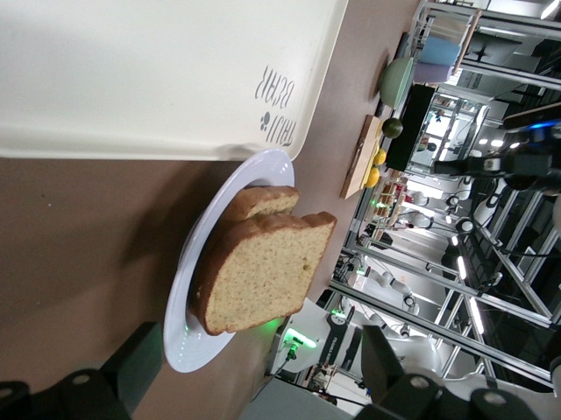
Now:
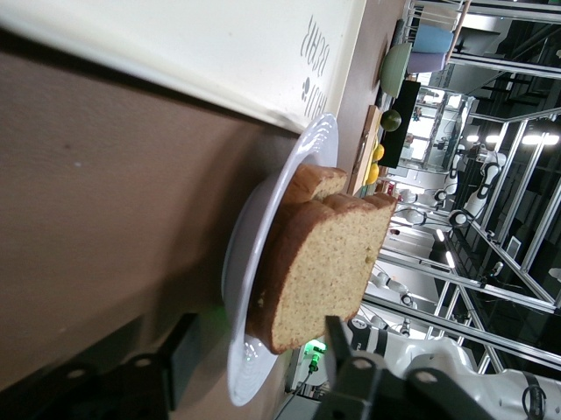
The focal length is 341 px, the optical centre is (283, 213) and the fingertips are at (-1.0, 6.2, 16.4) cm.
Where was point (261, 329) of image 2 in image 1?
[198, 315]
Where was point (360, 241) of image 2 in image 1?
[294, 253]
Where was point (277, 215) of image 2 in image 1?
[214, 230]
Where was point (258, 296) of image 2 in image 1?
[196, 290]
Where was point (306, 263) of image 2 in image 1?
[235, 268]
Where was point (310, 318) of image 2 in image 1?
[245, 310]
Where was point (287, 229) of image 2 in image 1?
[221, 242]
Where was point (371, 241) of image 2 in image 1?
[308, 253]
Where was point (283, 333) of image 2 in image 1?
[217, 320]
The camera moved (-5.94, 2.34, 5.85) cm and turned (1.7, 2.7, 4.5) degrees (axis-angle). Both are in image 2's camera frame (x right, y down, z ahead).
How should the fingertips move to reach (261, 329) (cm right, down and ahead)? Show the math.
Same point in image 1: (198, 315)
Lens distortion: small
Without the rotation = (198, 315) rotated by (-1.7, -2.7, -4.5) degrees = (189, 335)
Disparity in x = 189 - 261 = -72 px
Pixels from centre = 189 - 283 = -94 px
Depth = (focal length × move right - pixels from centre × move ahead) / disparity = (341 × (-5.94) - (-94) × 5.85) / (-72) = (-2025.54 - (-549.9)) / (-72) = -1475.64 / (-72) = 20.5 cm
Right of the camera = (x - centre x) × depth / focal length = (261 - 283) × 20.5 / 341 = -1.3 cm
Down from the camera = (y - centre y) × depth / focal length = (329 - 213) × 20.5 / 341 = 7.0 cm
Offset = (right, down, depth) - fingertips = (-1.3, 7.0, 20.5) - (-1.0, 6.2, 16.4) = (-0.3, 0.8, 4.1) cm
Would closing now pinch that exact spot? no
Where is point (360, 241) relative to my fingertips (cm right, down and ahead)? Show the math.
Same point in image 1: (294, 253)
Lens distortion: small
Without the rotation = (294, 253) rotated by (-1.7, -2.7, -4.5) degrees = (281, 263)
Disparity in x = 281 - 360 = -79 px
Pixels from centre = 281 - 283 = -2 px
Depth = (focal length × move right - pixels from centre × move ahead) / disparity = (341 × (-5.94) - (-2) × 5.85) / (-79) = (-2025.54 - (-11.7)) / (-79) = -2013.84 / (-79) = 25.5 cm
Right of the camera = (x - centre x) × depth / focal length = (360 - 283) × 25.5 / 341 = 5.8 cm
Down from the camera = (y - centre y) × depth / focal length = (241 - 213) × 25.5 / 341 = 2.1 cm
Offset = (right, down, depth) - fingertips = (5.8, 2.1, 25.5) - (-1.0, 6.2, 16.4) = (6.8, -4.1, 9.1) cm
Would closing now pinch that exact spot? no
